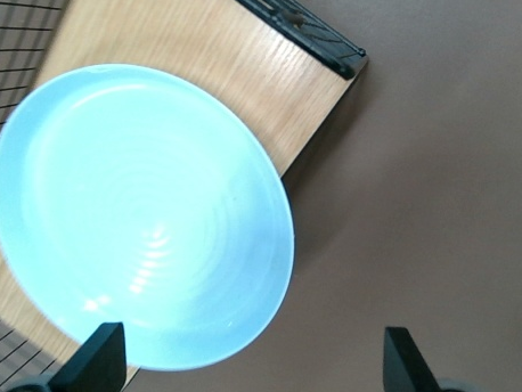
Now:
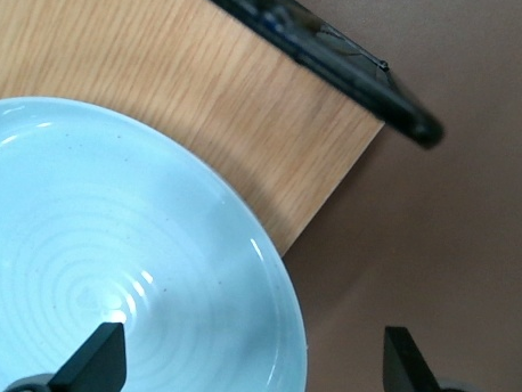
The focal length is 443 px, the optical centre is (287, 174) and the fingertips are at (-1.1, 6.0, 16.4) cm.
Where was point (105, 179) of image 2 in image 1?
[157, 123]
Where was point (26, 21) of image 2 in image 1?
[104, 13]
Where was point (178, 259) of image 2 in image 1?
[206, 182]
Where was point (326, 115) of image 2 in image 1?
[309, 81]
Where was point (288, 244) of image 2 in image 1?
[284, 169]
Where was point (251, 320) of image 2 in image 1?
[256, 226]
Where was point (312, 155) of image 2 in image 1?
[300, 108]
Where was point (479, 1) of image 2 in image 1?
[437, 3]
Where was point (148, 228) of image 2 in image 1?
[186, 159]
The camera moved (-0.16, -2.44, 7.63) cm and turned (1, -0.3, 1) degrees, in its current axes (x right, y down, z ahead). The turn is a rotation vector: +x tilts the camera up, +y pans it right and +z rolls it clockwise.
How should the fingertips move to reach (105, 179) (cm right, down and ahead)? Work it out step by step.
In image 1: (157, 123)
Lens distortion: small
With the camera's turn undone = (157, 123) rotated by (-1, 0.3, -1) degrees = (159, 133)
Shift in x = 159 − 105 = 54 px
Pixels from centre = 159 − 287 = -128 px
Depth = (focal length × move right − pixels from centre × move ahead) ÷ shift = (443 × (-0.16) − (-128) × 7.63) ÷ 54 = (-70.88 − (-976.64)) ÷ 54 = 905.76 ÷ 54 = 16.8 cm
Right of the camera = (x − centre x) × depth ÷ focal length = (105 − 287) × 16.8 ÷ 443 = -6.9 cm
Down from the camera = (y − centre y) × depth ÷ focal length = (179 − 174) × 16.8 ÷ 443 = 0.2 cm
From the fingertips = (right, down, depth) − fingertips = (-6.9, 0.2, 16.8) − (-1.1, 6.0, 16.4) = (-5.8, -5.8, 0.4) cm
Between the fingers? no
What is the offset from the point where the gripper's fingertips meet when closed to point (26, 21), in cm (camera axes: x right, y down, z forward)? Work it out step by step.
In image 1: (104, 13)
Lens distortion: small
With the camera's turn undone = (104, 13) rotated by (-1, 0.3, -1) degrees = (105, 25)
Shift in x = 105 − 26 = 79 px
Pixels from centre = 105 − 287 = -182 px
Depth = (focal length × move right − pixels from centre × move ahead) ÷ shift = (443 × (-0.16) − (-182) × 7.63) ÷ 79 = (-70.88 − (-1388.66)) ÷ 79 = 1317.78 ÷ 79 = 16.7 cm
Right of the camera ≈ -10.0 cm
Down from the camera ≈ -5.9 cm
From the fingertips = (right, down, depth) − fingertips = (-10.0, -5.9, 16.7) − (-1.1, 6.0, 16.4) = (-8.9, -11.9, 0.3) cm
Between the fingers? no
